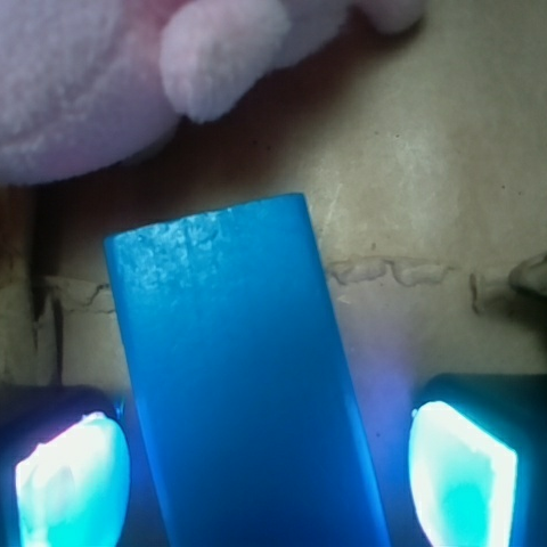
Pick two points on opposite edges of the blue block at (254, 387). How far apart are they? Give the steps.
Physical size ≈ 2.8 cm
Edge pixels: (139, 415), (347, 366)
Apparent size = √((347 - 139)² + (415 - 366)²) = 214 px
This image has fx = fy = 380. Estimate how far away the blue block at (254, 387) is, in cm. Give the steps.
Distance from the camera = focal length · physical size / apparent size = 380 · 2.8 / 214 = 5.0 cm
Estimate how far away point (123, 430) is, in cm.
6.5
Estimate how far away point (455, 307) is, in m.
0.063
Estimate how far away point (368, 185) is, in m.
0.066
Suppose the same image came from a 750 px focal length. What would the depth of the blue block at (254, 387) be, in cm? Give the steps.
Distance from the camera = focal length · physical size / apparent size = 750 · 2.8 / 214 = 9.8 cm
